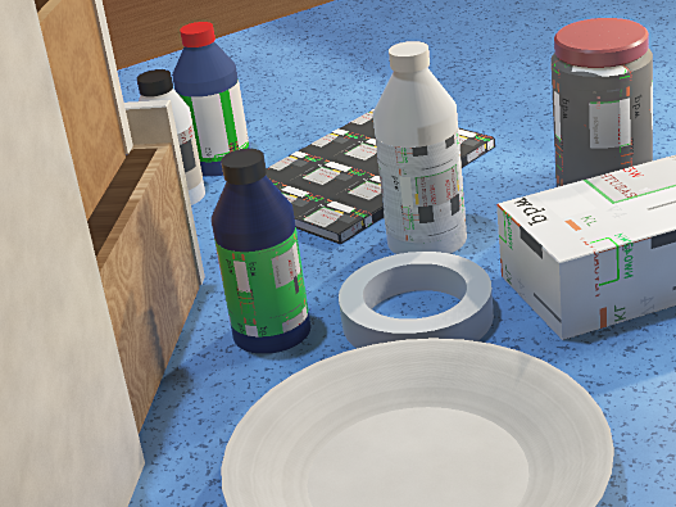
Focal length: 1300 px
Q: I want to know how far the bottle at (418, 157) is from the camera. Use a full sentence.
A: The distance from the camera to the bottle at (418, 157) is 98.6 centimetres.
Q: Tell me the depth offset from the plate at (417, 464) to the surface at (311, 94). Use a full sentence.
A: The depth of the surface at (311, 94) exceeds that of the plate at (417, 464) by 54.1 centimetres.
Q: The surface at (490, 399) is how far from the camera? Use a full sentence.
A: The estimated depth of the surface at (490, 399) from the camera is 84.9 centimetres.
Q: Give me the depth of the surface at (235, 280). Use a full sentence.
A: The distance between the lens and the surface at (235, 280) is 91.6 centimetres.
Q: From the surface at (235, 280), how far is the bottle at (418, 157)? Use a full sentence.
A: A straight line from the surface at (235, 280) to the bottle at (418, 157) would be 17.7 centimetres long.
Q: How much distance separates the camera from the surface at (516, 34)? Use a full sentence.
A: From where the picture was taken, the surface at (516, 34) is about 142.9 centimetres away.
Q: Tell me: the surface at (330, 265) or the surface at (385, 457), which is nearer the camera? Use a full sentence.
A: Of the surface at (330, 265) and the surface at (385, 457), nearest the camera position is the surface at (385, 457).
Q: What's the length of the vector from the plate at (417, 464) to the surface at (516, 34)? Use a full sentence.
A: The estimated distance from the surface at (516, 34) to the plate at (417, 464) is 73.8 centimetres.
